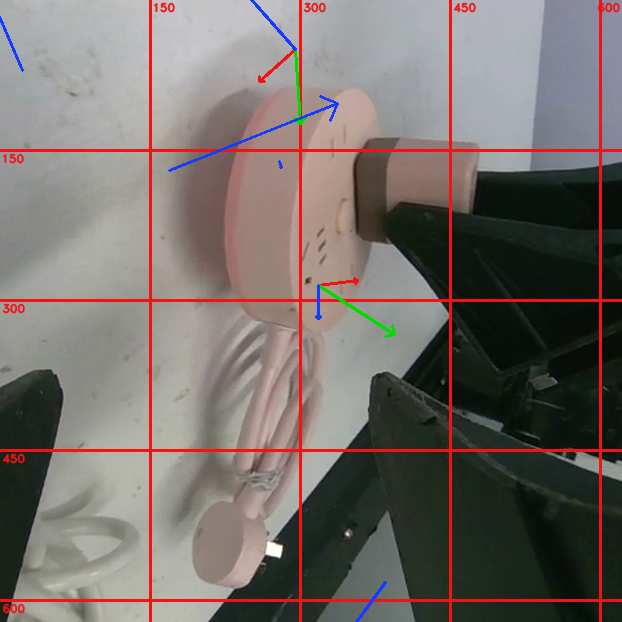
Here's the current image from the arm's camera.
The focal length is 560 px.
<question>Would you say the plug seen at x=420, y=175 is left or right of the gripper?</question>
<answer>right</answer>
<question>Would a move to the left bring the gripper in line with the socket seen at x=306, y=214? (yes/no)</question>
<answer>no</answer>
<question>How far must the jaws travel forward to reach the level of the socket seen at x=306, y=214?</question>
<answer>76 millimeters</answer>
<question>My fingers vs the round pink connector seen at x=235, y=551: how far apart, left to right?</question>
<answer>right by 7 millimeters</answer>
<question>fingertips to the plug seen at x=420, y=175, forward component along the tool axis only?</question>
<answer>103 millimeters</answer>
